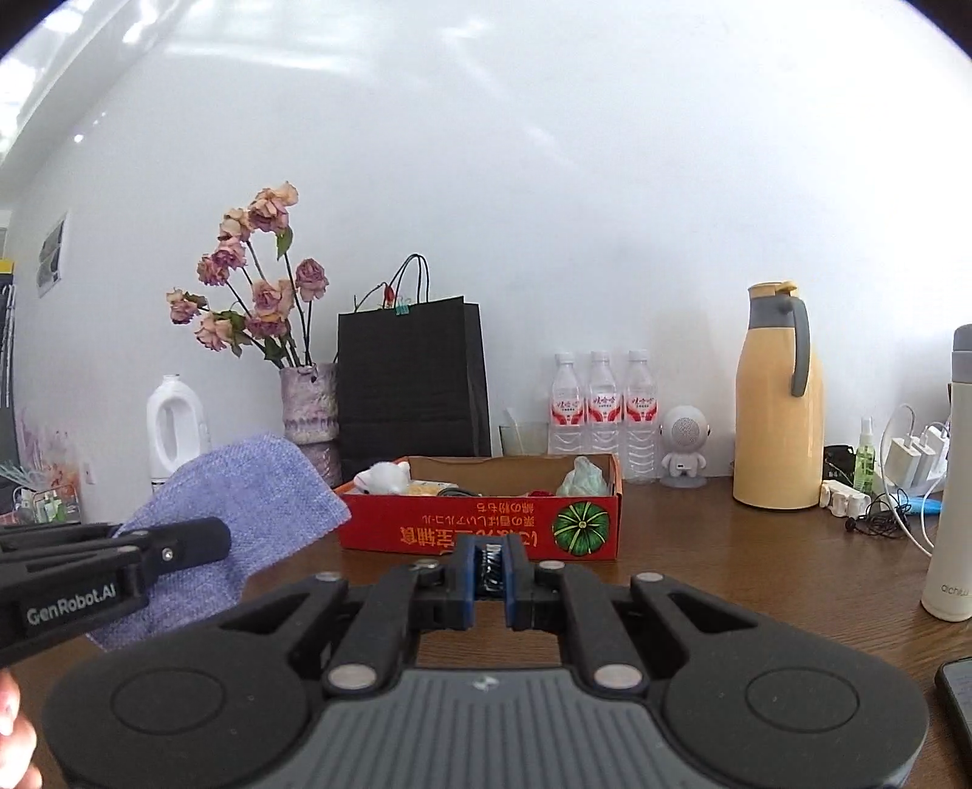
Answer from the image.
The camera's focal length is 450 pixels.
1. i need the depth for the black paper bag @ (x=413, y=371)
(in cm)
Around 73.4 centimeters.
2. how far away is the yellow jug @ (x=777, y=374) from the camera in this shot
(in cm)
Around 49.9 centimeters.
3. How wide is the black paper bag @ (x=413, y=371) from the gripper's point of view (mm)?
Around 264 millimeters.
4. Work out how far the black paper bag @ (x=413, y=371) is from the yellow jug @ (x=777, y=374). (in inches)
Around 21.8 inches.
